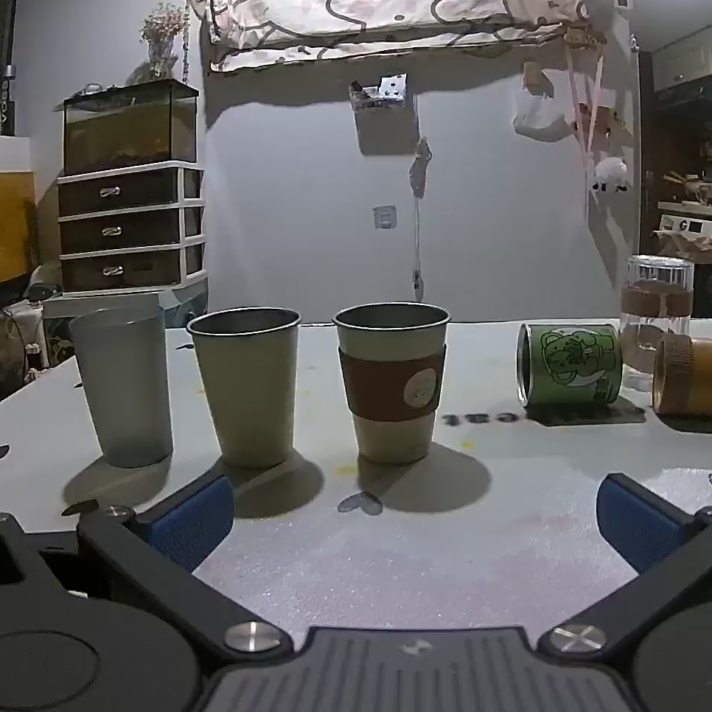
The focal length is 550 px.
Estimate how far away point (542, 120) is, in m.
1.261
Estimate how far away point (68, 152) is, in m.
1.065
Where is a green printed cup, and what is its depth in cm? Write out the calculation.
Position in the image: (570, 363)
Edges: (566, 325), (572, 410)
Size in the image = √((572 - 566)² + (410 - 325)²) = 85 px
Real size ≈ 7.4 cm
Distance = focal length · real size / size in the image = 550 · 7.4 / 85 = 47.9 cm
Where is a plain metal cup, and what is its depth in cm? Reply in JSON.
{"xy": [245, 386], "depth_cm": 35.8}
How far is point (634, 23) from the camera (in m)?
1.219
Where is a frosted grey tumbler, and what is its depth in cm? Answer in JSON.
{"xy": [122, 386], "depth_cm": 35.5}
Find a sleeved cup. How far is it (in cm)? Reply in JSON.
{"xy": [392, 382], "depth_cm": 36.1}
